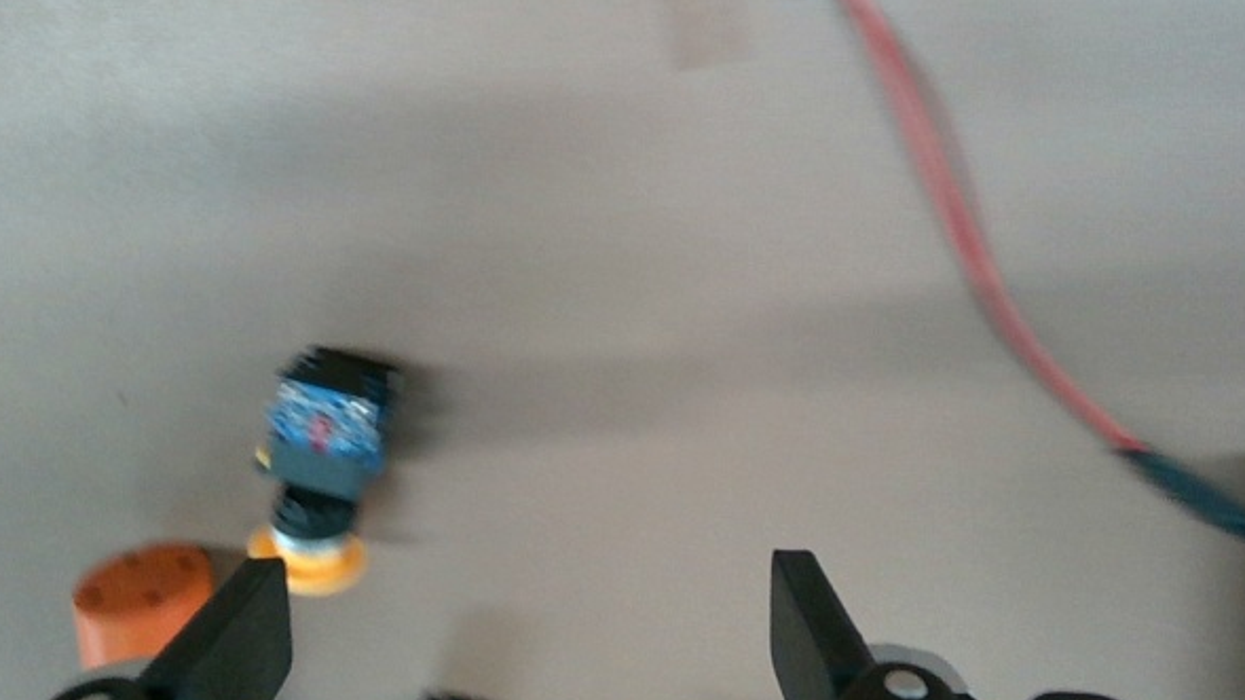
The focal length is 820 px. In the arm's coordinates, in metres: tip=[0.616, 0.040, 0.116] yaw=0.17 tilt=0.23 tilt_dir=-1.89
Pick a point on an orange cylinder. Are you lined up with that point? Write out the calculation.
Orange cylinder: at (136, 601)
Going straight down, the gripper lands at: (593, 341)
Error right in the picture ≈ -0.164 m
Error up in the picture ≈ -0.091 m
Picture right, in the arm's axes = (cos(yaw), sin(yaw)) = (cos(0.17), sin(0.17)) = (0.986, 0.169)
Picture up, in the arm's axes = (-sin(yaw), cos(yaw)) = (-0.169, 0.986)
Move = error right × picture right + error up × picture up = -0.164 × (0.986, 0.169) + (-0.091) × (-0.169, 0.986) = (-0.146, -0.117) m
Goal = tip + move = (0.616, 0.040) + (-0.146, -0.117) = (0.470, -0.077) m
Length of the move = √((-0.146)² + (-0.117)²) = 0.187 m
Lined up (within 0.02 m)? 0.187 ≥ 0.02, so no
